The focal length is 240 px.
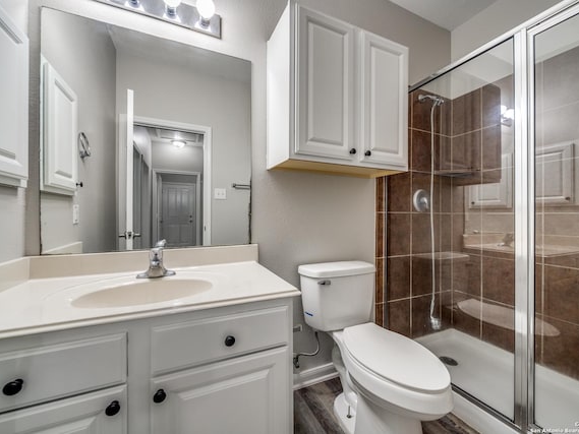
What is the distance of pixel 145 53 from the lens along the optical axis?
3.74 ft

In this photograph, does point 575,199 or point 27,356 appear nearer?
point 27,356

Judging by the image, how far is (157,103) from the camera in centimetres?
116

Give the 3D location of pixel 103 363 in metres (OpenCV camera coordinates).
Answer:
(-0.49, 0.39, 0.64)

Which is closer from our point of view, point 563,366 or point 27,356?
point 27,356

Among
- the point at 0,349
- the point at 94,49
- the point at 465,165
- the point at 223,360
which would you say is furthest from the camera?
the point at 465,165

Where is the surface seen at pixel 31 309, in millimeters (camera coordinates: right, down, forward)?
(-722, 259, 674)

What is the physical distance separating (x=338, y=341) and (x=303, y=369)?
0.40 m

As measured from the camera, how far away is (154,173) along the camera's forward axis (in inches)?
46.1

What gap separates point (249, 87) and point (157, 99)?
1.56 ft

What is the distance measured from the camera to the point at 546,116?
50.5 inches

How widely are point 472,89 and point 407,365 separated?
6.00ft

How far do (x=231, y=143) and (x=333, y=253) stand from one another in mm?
911

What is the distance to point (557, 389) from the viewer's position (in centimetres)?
122

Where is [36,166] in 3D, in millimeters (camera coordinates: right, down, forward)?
(-1027, -207, 978)

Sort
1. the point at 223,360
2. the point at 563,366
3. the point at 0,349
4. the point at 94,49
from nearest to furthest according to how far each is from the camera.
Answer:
the point at 0,349 → the point at 223,360 → the point at 94,49 → the point at 563,366

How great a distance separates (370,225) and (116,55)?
5.52 ft

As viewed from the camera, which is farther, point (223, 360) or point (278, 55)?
point (278, 55)

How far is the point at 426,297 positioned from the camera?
1.81 m

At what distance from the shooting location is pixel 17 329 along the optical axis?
561 millimetres

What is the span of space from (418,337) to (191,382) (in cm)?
168

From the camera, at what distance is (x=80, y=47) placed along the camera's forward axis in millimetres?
1050

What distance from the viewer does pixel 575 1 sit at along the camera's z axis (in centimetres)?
102
